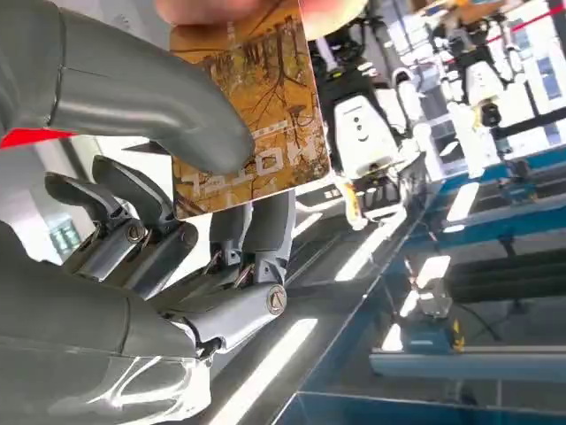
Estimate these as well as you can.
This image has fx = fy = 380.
Q: I'm trying to tell which is farther from the camera, the spot at pixel 525,98 or the spot at pixel 359,92.
A: The spot at pixel 525,98.
Q: For this photo, is the spot at pixel 444,316 or the spot at pixel 466,82 closer to the camera?
A: The spot at pixel 444,316.
Q: Compute the norm of the vector from the spot at pixel 373,43 to the spot at pixel 525,98.
A: 3.80 m.
Q: Depth reading at the spot at pixel 373,43?
A: 2.02 m.
Q: What's the range from the camera to the spot at pixel 370,104?
A: 1.96 m.
